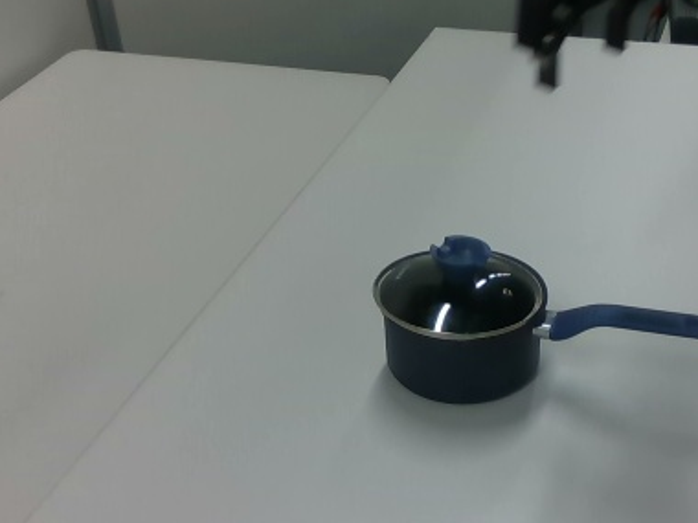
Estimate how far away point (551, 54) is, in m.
0.985
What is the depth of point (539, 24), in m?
0.949
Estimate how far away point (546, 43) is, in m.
0.965
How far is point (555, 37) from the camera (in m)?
0.970
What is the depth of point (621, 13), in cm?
102.6
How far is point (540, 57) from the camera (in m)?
0.993
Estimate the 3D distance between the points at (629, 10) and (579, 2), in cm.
8.3
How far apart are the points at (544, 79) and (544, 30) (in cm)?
5.6
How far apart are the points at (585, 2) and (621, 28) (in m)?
0.085
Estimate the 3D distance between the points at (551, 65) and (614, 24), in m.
0.094
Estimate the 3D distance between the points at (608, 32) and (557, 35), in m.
0.103
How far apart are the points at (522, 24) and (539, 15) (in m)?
0.022
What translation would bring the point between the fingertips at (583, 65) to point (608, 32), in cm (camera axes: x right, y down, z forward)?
2.7, -3.5, 1.5
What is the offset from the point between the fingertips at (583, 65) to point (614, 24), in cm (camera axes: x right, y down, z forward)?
3.0, -3.9, 0.5
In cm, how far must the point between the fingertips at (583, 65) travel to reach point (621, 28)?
4.9
